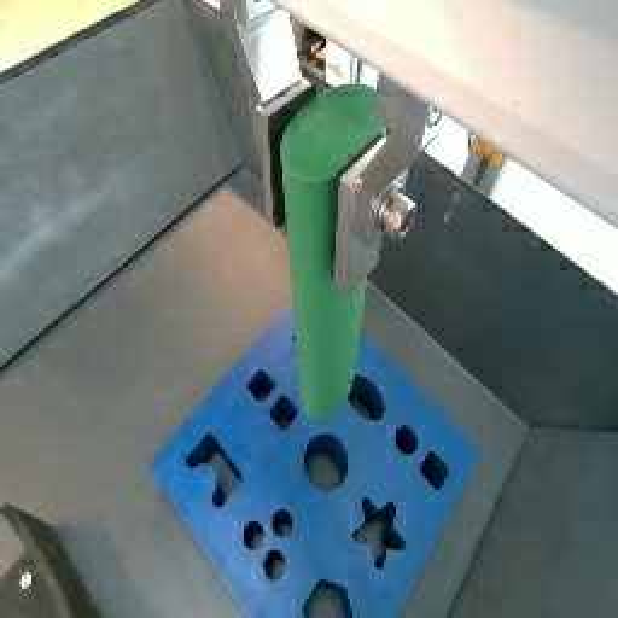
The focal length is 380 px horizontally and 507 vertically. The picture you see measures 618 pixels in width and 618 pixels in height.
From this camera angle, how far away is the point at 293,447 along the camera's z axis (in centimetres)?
36.9

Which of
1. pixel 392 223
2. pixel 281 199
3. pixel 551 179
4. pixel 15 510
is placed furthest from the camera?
pixel 15 510

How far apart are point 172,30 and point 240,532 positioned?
19.72 inches

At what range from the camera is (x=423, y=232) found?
44.2 centimetres

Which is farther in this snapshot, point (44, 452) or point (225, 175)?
point (225, 175)

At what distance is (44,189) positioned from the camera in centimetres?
46.1

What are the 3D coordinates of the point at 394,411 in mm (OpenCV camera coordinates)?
(96, 79, 388)

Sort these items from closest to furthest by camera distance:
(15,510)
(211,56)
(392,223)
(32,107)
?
(392,223) < (15,510) < (32,107) < (211,56)

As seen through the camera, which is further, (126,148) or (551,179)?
(126,148)

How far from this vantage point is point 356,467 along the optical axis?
0.363 m

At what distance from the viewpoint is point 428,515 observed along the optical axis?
1.134 feet

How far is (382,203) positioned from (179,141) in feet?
1.658

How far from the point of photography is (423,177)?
0.419 metres

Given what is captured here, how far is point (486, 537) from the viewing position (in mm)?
379

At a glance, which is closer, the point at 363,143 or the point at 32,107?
the point at 363,143

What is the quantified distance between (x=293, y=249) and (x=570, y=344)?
35.7cm

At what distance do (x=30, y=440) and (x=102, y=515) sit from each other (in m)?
0.113

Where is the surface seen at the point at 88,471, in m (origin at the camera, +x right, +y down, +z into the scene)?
(-0.230, 0.131, 0.401)

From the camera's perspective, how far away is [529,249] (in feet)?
1.217

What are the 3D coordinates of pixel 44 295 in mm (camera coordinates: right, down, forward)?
(-320, -12, 465)

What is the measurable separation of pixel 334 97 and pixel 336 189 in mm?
33

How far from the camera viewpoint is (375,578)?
1.059ft

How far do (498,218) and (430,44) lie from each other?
358 mm
